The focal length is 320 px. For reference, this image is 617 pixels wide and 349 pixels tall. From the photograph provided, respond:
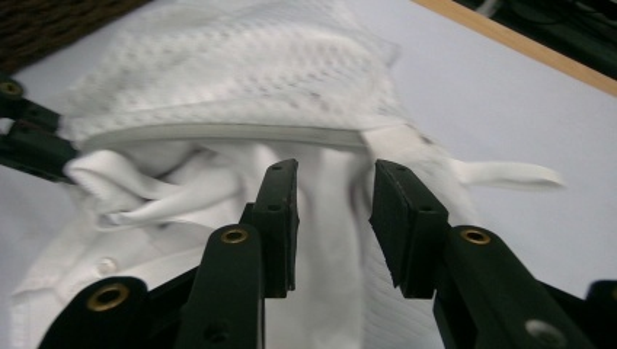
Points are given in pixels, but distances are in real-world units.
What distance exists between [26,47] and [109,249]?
18.8 cm

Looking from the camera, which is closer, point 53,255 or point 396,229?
point 396,229

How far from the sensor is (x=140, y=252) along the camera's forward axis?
171 mm

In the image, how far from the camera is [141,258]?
0.171 m

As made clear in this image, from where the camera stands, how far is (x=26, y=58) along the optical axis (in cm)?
24.3

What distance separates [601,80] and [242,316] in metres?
0.399

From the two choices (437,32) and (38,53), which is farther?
(437,32)

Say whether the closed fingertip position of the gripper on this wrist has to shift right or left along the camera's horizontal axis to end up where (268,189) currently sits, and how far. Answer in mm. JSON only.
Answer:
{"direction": "left", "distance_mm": 20}

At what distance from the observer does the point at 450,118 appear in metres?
0.257

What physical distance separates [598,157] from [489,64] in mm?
118

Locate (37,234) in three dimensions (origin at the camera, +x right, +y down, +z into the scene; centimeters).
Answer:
(-16.2, 3.6, 18.8)

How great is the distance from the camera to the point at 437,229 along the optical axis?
0.244ft

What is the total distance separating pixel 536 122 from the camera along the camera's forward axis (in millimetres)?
265

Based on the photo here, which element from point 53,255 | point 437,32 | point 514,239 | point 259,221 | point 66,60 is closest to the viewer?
point 259,221

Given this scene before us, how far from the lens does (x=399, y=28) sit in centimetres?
30.3

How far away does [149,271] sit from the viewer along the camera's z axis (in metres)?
0.166

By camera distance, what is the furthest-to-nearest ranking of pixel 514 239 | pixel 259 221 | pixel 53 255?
pixel 514 239 → pixel 53 255 → pixel 259 221

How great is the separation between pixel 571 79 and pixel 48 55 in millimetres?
462

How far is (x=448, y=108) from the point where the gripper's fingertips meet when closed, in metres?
0.196

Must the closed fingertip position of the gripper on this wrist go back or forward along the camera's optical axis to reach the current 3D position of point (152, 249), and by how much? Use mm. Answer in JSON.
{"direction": "forward", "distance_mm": 59}

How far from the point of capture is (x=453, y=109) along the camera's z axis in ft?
0.860

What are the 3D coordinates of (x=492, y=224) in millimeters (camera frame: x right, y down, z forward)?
(128, 34, 217)

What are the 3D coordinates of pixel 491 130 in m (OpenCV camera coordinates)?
(0.150, -0.037, 0.256)

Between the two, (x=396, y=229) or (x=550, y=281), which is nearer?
(x=396, y=229)

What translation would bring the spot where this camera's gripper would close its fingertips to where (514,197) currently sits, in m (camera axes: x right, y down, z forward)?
(0.142, 0.008, 0.116)

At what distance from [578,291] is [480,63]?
0.665ft

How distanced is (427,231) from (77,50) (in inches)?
12.22
